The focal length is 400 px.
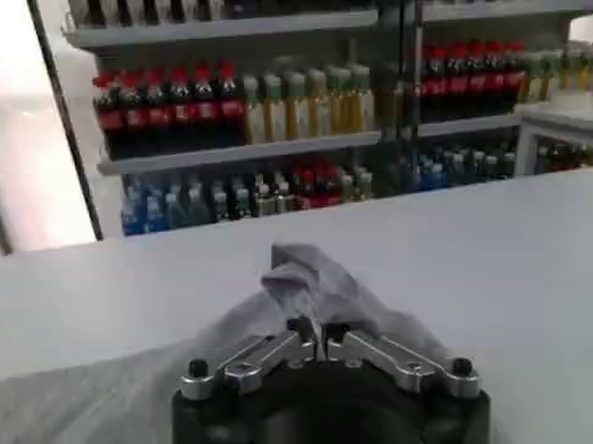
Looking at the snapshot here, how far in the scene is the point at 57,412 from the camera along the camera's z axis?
0.246 metres

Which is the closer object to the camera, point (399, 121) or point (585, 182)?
point (585, 182)

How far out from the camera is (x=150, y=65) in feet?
4.674

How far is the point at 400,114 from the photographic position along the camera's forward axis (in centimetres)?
123.1

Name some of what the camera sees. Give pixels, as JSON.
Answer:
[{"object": "pinched grey shirt", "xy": [310, 280]}]

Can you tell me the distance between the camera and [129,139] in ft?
3.974

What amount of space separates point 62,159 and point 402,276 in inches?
73.56

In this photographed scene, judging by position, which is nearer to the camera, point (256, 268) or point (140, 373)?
point (140, 373)

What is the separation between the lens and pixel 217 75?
3.986 ft

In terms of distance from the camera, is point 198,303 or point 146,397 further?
point 198,303

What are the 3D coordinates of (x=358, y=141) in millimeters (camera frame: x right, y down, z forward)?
(202, -265, 1321)

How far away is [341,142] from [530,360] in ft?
3.605

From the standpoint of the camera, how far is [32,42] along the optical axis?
1611 millimetres

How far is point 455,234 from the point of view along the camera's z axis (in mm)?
447

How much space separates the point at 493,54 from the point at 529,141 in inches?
13.58

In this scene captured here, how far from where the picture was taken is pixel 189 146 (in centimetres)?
123.8

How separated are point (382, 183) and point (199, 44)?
0.819 m

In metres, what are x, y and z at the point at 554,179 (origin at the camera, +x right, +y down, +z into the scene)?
(0.379, -0.063, 0.584)
